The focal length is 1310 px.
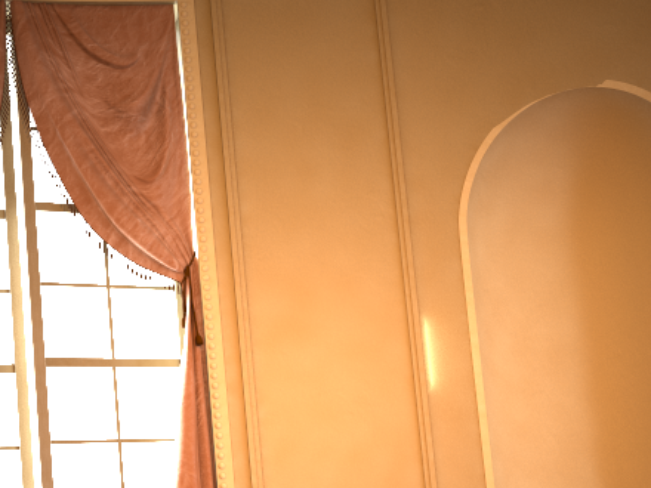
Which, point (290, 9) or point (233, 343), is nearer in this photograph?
point (233, 343)

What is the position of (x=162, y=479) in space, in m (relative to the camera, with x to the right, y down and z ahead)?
(-0.64, 0.92, 5.08)

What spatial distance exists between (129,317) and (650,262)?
6.86 ft

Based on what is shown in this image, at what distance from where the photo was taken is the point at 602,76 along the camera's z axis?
5142 millimetres

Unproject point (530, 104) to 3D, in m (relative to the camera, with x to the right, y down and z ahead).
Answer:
(0.79, -0.53, 5.21)

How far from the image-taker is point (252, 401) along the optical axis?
16.4 feet

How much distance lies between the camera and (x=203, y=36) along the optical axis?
5408 millimetres

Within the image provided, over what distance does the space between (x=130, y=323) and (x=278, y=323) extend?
0.60m

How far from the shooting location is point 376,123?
5.30m

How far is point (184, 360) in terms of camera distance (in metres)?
4.97

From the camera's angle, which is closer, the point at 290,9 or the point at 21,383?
the point at 21,383

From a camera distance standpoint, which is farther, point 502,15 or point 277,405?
point 502,15

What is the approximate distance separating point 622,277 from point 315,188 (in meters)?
1.29

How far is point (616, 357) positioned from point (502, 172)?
87 centimetres

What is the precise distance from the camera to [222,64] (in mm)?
5360

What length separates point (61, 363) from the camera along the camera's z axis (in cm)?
501

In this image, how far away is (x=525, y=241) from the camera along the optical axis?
544cm

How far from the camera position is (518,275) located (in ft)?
17.7

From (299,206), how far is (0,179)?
46.9 inches

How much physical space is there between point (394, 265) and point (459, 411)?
628mm

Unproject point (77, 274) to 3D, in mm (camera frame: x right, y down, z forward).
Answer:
(-973, 119, 5162)
